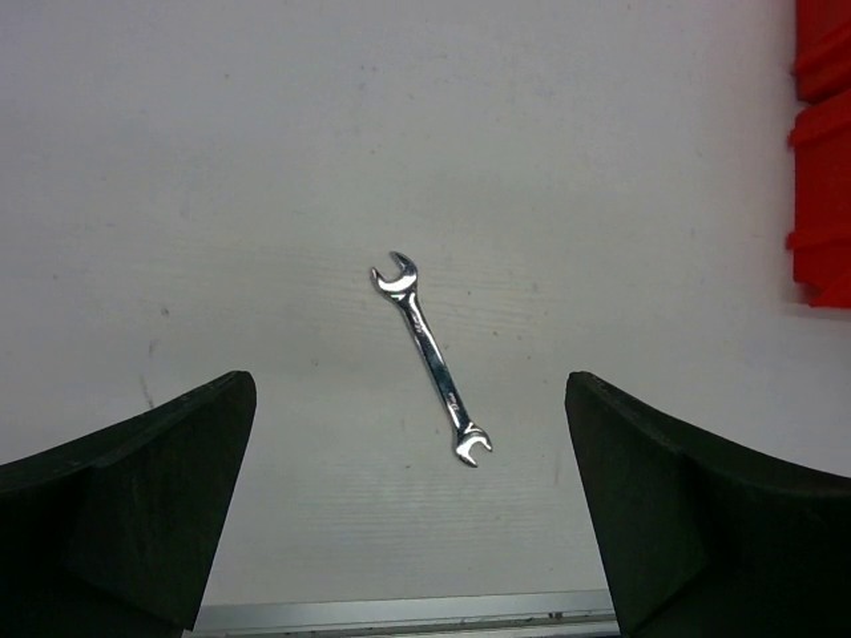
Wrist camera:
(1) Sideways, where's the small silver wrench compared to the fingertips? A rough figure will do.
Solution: 12 mm left
